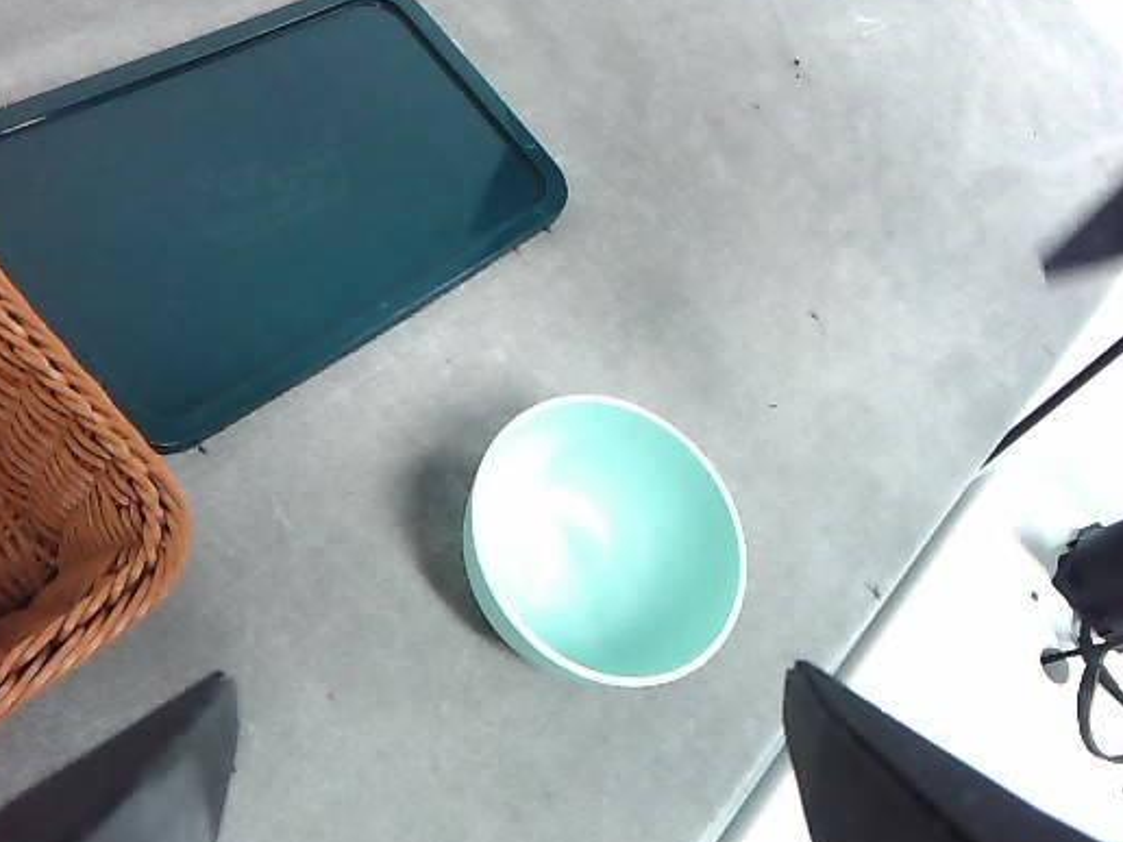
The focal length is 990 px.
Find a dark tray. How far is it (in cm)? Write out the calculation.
Pixel: (249, 196)
Endpoints: (166, 48), (353, 351)
Size in the image = √((353 - 166)² + (351 - 48)²) = 356 px
True size ≈ 17.1 cm
Distance from the camera = focal length · true size / size in the image = 990 · 17.1 / 356 = 47.6 cm
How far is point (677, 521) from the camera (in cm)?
43.3
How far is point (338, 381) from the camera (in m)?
0.431
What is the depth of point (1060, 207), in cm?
70.3
